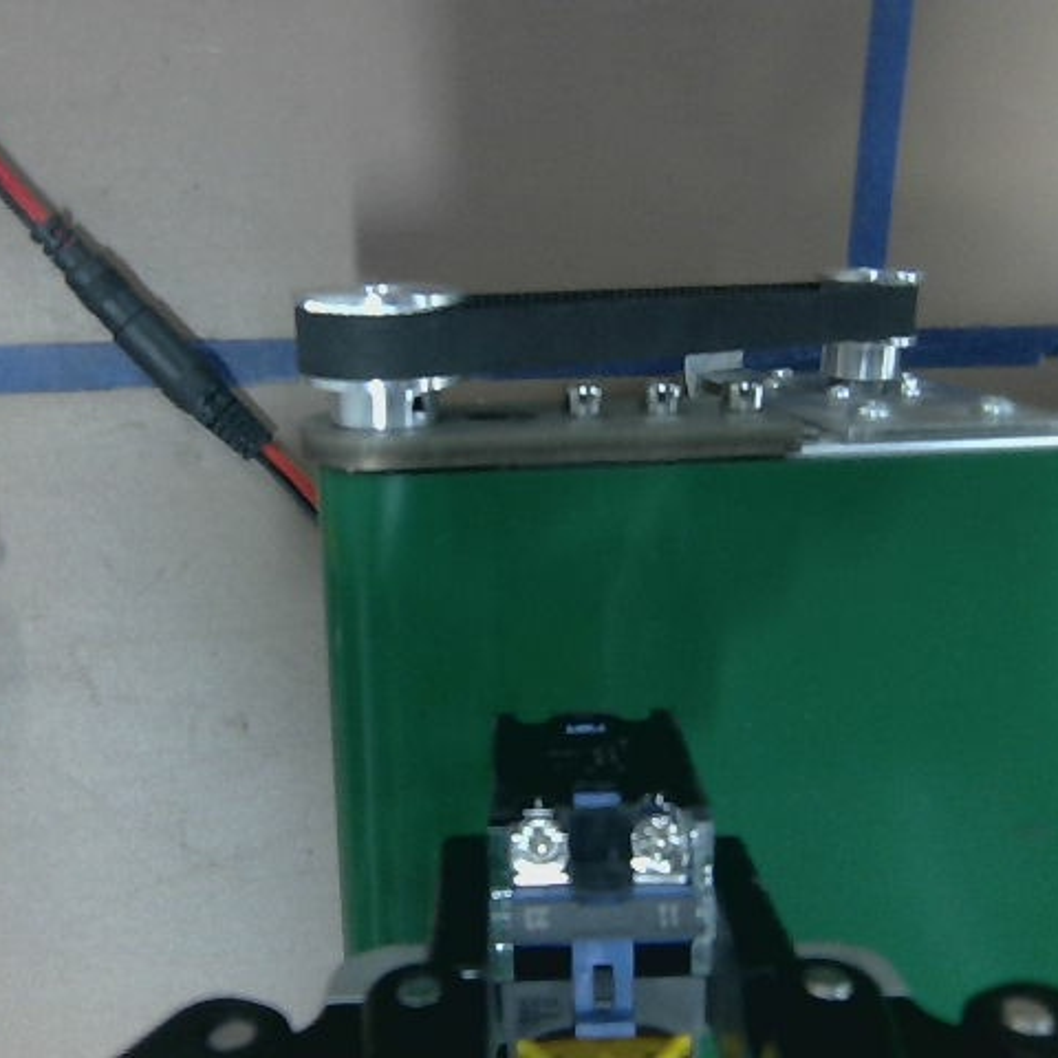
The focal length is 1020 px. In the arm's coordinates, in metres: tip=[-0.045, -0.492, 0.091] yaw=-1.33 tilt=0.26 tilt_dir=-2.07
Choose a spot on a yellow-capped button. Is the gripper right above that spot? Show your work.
Yellow-capped button: pixel (591, 847)
Going straight down, the gripper lands at: (590, 899)
Gap right in the image ≈ -0.005 m
Gap up in the image ≈ 0.023 m
Image right, in the arm's axes = (cos(yaw), sin(yaw)) = (cos(-1.33), sin(-1.33)) = (0.238, -0.971)
Image up, in the arm's axes = (-sin(yaw), cos(yaw)) = (0.971, 0.238)
Move = gap right × image right + gap up × image up = -0.005 × (0.238, -0.971) + 0.023 × (0.971, 0.238) = (0.021, 0.010) m
Target = tip + move = (-0.045, -0.492) + (0.021, 0.010) = (-0.024, -0.482) m
Length of the move = √(0.021² + 0.010²) = 0.023 m
Lined up (within 0.02 m)? 0.023 ≥ 0.02, so no
